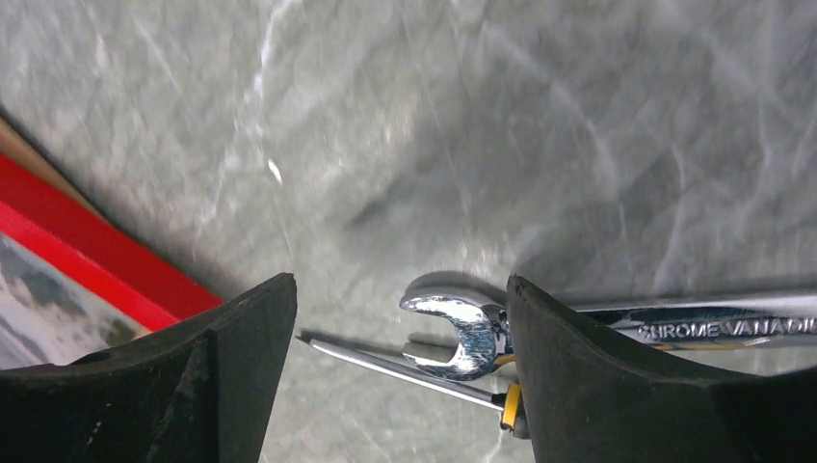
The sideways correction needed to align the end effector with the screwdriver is 4.3 cm to the right.
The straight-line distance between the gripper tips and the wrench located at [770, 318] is 11.7 cm.
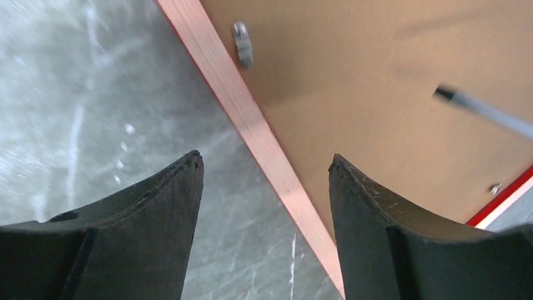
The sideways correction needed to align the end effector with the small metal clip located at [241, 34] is 1.4 cm to the left.
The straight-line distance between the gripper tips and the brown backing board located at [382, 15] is 11.6 cm.
